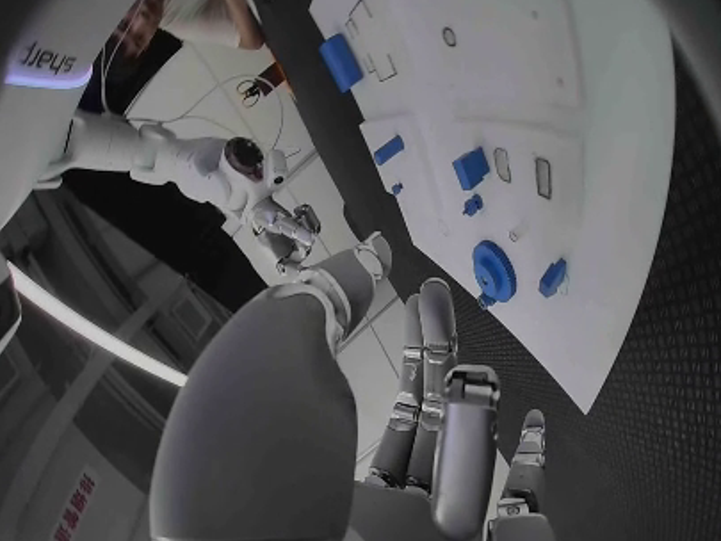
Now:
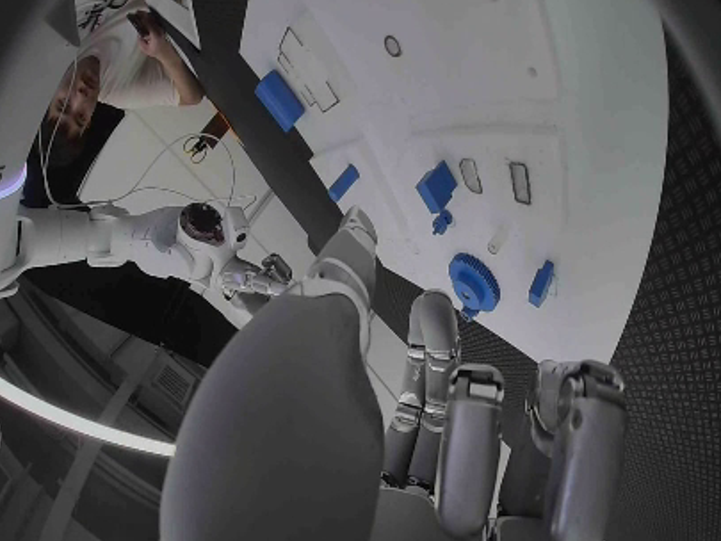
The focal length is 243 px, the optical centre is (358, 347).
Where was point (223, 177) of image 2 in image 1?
[271, 123]
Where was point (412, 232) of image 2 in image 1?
[444, 212]
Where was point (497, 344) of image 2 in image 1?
[507, 338]
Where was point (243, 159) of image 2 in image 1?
[292, 112]
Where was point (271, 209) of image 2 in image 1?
[314, 165]
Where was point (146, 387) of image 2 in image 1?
[164, 314]
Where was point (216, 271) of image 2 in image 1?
[249, 205]
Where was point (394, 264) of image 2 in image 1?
[424, 243]
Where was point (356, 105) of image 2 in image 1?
[411, 82]
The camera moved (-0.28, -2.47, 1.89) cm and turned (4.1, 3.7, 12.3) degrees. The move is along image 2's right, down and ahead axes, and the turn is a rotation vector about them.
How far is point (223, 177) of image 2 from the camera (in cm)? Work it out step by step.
In image 1: (271, 123)
Lens distortion: too large to triangulate
Estimated depth ≈ 119.1 cm
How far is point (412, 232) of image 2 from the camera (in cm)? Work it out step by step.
In image 1: (444, 212)
Lens distortion: too large to triangulate
Estimated depth ≈ 26.0 cm
